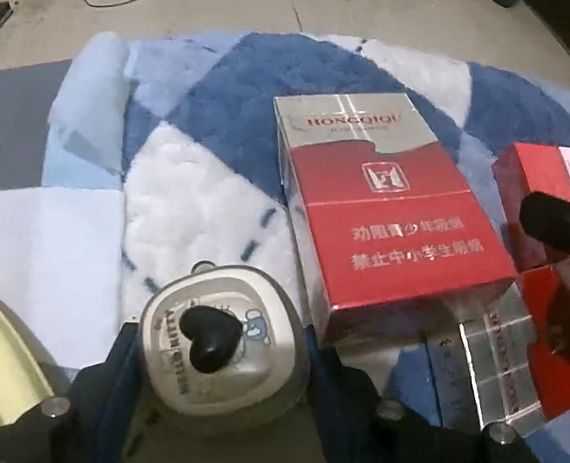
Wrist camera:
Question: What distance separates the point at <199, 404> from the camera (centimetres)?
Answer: It's roughly 8.8 cm from the lens.

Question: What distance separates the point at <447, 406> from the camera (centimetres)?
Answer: It's roughly 11.8 cm from the lens.

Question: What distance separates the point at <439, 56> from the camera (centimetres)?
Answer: It's roughly 19.5 cm from the lens.

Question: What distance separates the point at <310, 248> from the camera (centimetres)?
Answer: It's roughly 10.4 cm from the lens.

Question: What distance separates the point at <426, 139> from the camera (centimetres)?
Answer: It's roughly 12.3 cm from the lens.

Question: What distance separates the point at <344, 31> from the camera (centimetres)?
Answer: It's roughly 111.3 cm from the lens.

